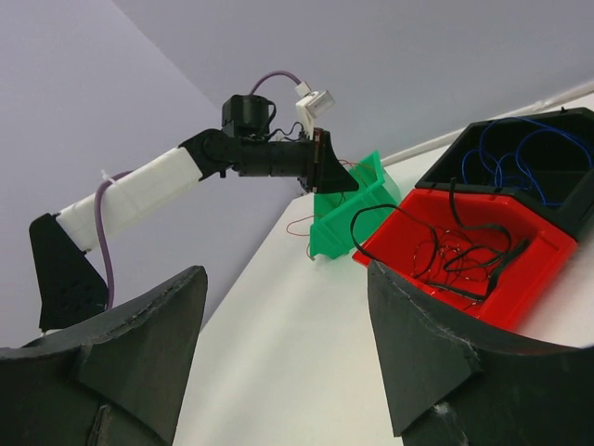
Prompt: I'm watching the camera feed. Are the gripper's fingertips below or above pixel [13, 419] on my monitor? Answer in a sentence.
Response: In the image, the gripper's fingertips are above pixel [13, 419].

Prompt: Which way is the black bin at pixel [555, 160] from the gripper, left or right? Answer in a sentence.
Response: To reach the black bin at pixel [555, 160], the hand has to go right.

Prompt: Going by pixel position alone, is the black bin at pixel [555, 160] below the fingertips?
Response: No.

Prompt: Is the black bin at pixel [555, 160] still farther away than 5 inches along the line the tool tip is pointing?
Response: yes

